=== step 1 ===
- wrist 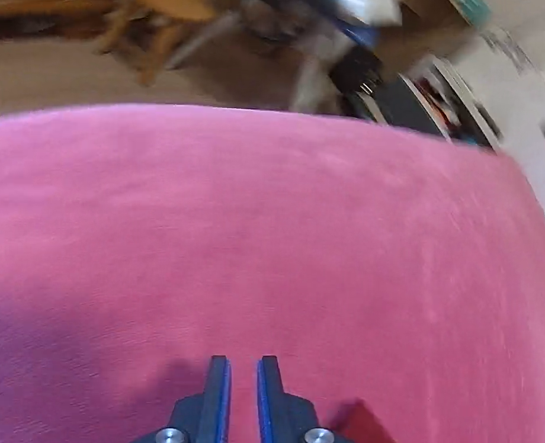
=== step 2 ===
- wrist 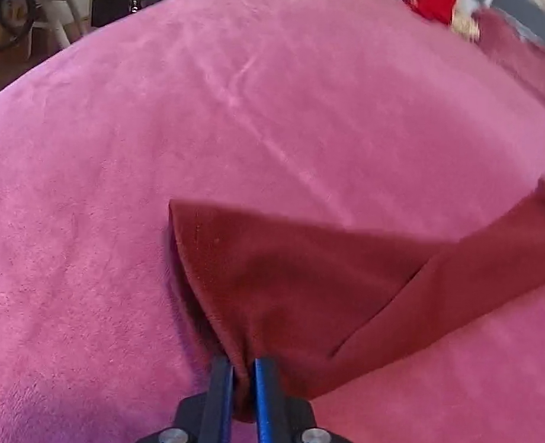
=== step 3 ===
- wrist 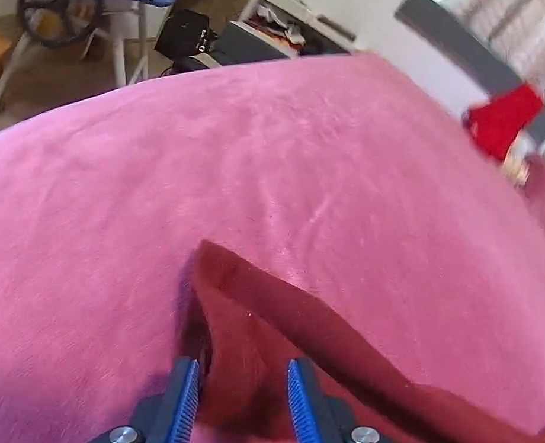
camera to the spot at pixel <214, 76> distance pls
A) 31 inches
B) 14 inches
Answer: B) 14 inches
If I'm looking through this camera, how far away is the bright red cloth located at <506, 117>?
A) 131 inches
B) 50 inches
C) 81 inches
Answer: B) 50 inches
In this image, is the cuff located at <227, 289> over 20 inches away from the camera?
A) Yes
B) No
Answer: B) No
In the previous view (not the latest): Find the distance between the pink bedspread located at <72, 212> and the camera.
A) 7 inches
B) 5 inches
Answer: A) 7 inches
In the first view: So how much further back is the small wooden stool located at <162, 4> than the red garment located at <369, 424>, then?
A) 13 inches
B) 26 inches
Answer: B) 26 inches
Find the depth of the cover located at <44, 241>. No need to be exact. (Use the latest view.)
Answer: 6 inches.
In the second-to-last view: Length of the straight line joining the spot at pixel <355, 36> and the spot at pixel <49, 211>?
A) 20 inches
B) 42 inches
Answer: A) 20 inches
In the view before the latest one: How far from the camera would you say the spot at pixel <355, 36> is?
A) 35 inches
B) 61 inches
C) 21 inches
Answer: C) 21 inches
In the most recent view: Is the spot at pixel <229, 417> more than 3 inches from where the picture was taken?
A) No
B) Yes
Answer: B) Yes
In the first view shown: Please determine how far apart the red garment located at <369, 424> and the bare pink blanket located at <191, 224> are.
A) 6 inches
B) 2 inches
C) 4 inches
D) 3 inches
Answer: A) 6 inches
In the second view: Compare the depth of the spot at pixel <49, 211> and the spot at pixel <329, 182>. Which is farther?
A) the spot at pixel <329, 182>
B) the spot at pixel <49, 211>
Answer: A) the spot at pixel <329, 182>
